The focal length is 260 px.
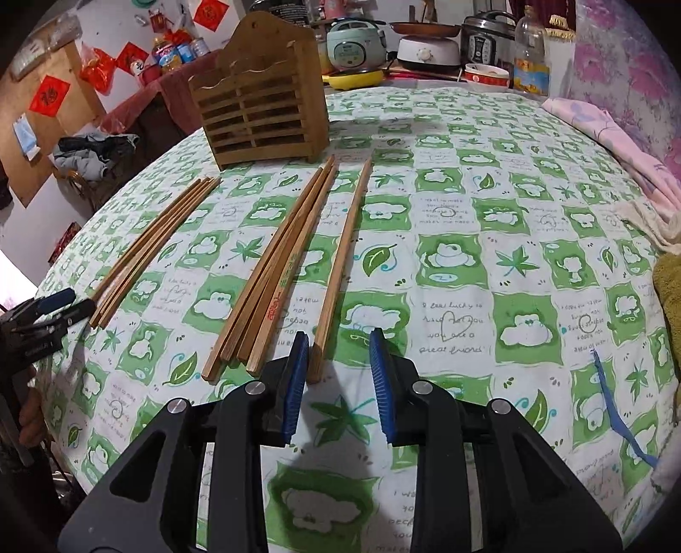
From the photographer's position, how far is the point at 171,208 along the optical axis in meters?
0.250

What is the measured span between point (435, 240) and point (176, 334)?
0.181 metres

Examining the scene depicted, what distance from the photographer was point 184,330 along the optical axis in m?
0.145

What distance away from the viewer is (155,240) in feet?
0.706

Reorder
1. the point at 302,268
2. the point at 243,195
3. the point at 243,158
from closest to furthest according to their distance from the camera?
the point at 302,268
the point at 243,195
the point at 243,158

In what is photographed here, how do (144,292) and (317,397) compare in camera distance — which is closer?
(317,397)

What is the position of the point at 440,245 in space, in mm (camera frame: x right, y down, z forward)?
(65, -18, 160)

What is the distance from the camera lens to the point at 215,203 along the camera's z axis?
0.245m

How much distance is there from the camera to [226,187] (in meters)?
0.264

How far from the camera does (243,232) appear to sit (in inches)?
7.94

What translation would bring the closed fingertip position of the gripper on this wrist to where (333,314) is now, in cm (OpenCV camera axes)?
(-0.5, -1.4, 1.0)

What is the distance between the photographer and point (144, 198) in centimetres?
31.1

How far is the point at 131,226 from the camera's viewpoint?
0.853 ft

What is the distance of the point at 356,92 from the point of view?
18.97 inches

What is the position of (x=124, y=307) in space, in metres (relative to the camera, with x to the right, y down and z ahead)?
(-0.185, 0.030, 0.167)

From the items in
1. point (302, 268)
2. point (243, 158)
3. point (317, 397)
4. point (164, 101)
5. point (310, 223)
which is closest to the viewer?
point (317, 397)

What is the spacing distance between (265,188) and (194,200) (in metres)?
0.091

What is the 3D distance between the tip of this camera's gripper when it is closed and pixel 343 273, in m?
0.046

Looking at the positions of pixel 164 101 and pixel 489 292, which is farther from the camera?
pixel 164 101

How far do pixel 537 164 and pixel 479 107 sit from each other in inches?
8.93

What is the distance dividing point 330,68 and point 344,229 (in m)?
0.989

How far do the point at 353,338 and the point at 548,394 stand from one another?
10.8 centimetres

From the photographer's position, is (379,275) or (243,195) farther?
(243,195)

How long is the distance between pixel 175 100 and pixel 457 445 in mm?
1977

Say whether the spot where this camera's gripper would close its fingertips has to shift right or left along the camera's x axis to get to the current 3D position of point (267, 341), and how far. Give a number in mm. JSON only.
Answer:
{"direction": "left", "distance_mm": 40}

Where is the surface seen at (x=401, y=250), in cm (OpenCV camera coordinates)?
(3.8, -1.4, 16.2)

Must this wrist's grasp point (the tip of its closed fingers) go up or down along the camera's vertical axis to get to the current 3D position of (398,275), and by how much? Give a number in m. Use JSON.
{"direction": "up", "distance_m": 0.035}
